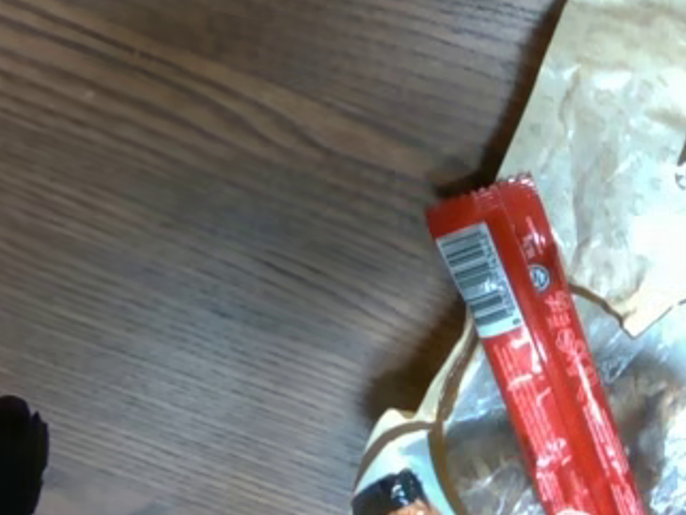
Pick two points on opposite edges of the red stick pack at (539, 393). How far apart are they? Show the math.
True span ≈ 2.8 cm
Edge pixels: (507, 406), (596, 370)
Span in the image = sqrt((596 - 507)^2 + (406 - 370)^2) = 96 px
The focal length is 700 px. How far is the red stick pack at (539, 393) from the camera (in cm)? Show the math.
Distance from the camera = focal length * true span / span in the image = 700 * 2.8 / 96 = 20.4 cm
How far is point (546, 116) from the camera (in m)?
0.199
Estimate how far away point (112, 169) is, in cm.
21.6
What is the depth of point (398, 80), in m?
0.208
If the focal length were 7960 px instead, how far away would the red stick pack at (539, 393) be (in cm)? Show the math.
Distance from the camera = focal length * true span / span in the image = 7960 * 2.8 / 96 = 232.2 cm
